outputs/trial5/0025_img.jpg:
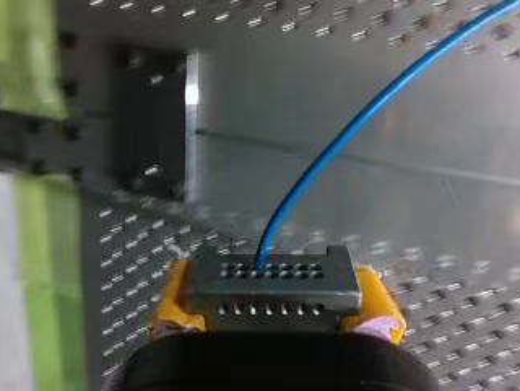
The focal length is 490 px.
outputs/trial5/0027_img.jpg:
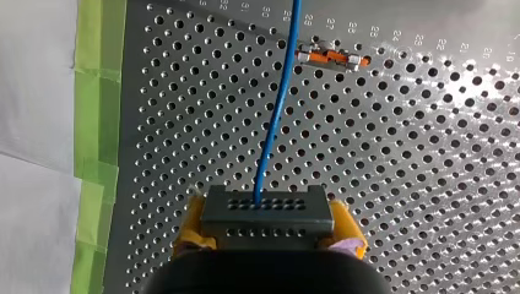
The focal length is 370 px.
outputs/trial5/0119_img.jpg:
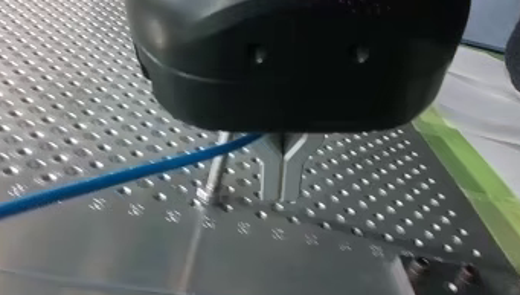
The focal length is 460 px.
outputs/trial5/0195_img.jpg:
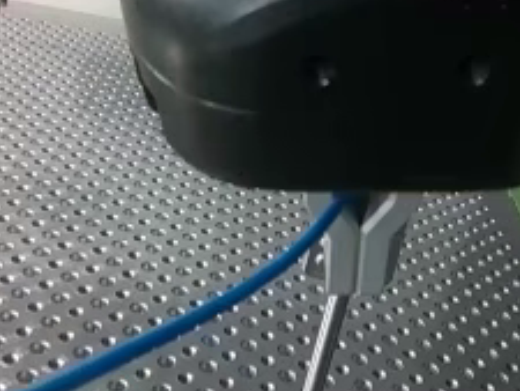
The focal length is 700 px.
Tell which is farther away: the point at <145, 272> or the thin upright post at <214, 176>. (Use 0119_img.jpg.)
the thin upright post at <214, 176>
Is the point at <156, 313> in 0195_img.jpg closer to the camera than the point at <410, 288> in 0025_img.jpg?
no
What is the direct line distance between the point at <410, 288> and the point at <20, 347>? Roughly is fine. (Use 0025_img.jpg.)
13 in
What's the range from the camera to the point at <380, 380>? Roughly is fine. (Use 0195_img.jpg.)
14 in
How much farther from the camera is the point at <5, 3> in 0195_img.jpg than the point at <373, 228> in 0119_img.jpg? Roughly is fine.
21 in
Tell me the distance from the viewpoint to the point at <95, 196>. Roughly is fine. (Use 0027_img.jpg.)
17 in
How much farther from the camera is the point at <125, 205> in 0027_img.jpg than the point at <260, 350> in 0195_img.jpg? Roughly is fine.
2 in
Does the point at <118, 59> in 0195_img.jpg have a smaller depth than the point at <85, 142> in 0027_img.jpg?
no
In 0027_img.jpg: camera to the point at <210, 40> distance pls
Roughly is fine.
14 in
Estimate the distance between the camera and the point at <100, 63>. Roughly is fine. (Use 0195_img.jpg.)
28 in
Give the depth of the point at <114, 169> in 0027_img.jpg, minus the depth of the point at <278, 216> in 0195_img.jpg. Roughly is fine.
-3 in
